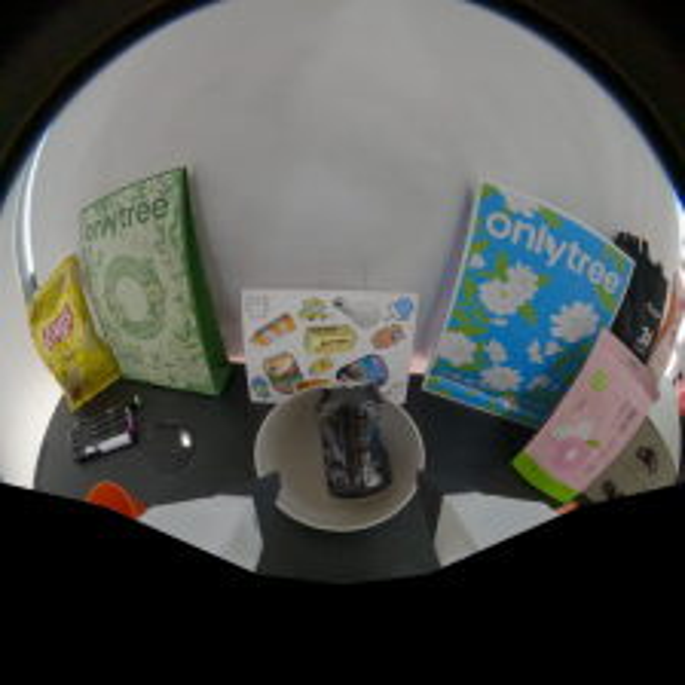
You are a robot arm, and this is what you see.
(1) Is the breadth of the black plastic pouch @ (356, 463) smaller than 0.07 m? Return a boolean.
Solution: true
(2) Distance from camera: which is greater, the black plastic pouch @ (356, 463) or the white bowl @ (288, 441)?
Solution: the white bowl
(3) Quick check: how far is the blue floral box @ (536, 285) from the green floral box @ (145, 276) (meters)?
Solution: about 0.420 m
